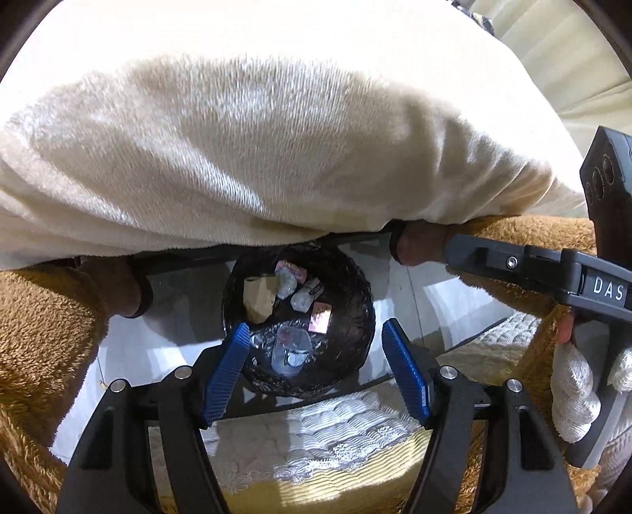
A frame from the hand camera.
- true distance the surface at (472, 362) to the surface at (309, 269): 37.7 cm.
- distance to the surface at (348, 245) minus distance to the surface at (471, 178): 41.0 cm.
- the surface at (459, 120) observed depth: 10.1 cm.
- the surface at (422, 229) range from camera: 40.9 cm.
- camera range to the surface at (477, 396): 6.2 cm.
